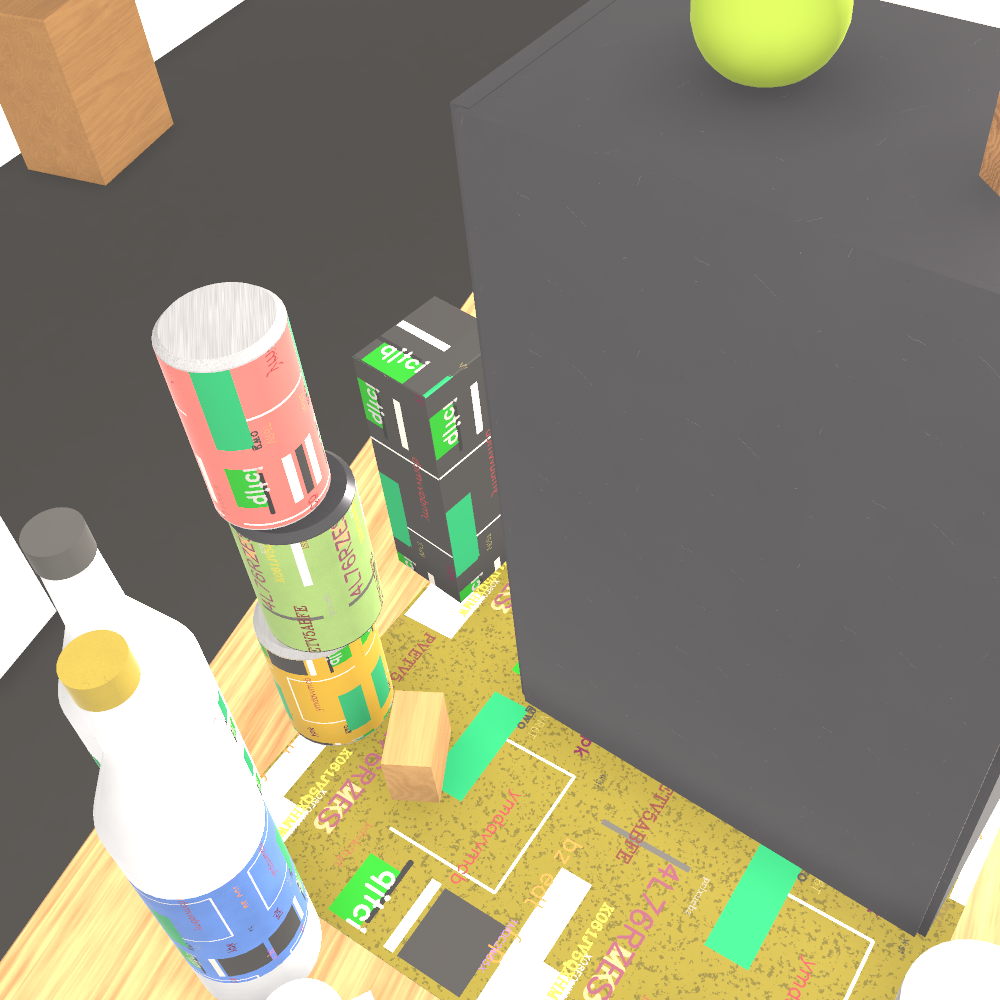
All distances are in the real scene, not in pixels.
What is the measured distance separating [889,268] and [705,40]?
0.411 feet

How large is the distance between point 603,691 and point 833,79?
39.1 cm

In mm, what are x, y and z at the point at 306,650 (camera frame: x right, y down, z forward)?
(-117, 91, 720)

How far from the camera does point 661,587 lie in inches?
24.49

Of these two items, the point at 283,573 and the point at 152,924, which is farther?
the point at 152,924

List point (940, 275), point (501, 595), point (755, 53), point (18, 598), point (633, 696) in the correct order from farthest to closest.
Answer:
point (18, 598), point (501, 595), point (633, 696), point (755, 53), point (940, 275)

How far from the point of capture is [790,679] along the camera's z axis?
60.2 cm

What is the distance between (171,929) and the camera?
62.0cm

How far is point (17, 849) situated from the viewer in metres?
1.765

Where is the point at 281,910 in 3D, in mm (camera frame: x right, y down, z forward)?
(-118, 221, 645)

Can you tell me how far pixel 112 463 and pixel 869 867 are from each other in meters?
1.904

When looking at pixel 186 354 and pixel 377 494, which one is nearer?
pixel 186 354

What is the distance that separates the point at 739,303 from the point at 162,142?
2.916 m

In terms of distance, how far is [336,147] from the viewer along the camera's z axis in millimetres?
2995

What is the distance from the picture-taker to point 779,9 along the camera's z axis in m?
0.440

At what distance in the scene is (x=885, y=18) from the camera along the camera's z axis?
51.2cm

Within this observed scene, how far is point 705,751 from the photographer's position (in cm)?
70.5
